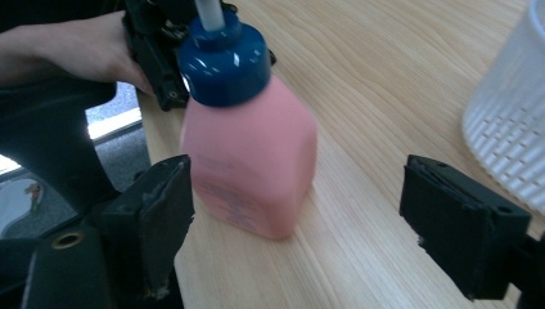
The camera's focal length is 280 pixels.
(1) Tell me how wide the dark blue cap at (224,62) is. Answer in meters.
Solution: Somewhere near 0.035 meters.
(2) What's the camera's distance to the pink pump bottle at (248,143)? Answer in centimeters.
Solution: Approximately 12.7 centimeters.
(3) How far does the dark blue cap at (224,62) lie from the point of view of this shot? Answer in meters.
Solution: It's about 0.106 meters away.
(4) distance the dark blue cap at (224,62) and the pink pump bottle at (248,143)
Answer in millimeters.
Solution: Approximately 37 millimeters.
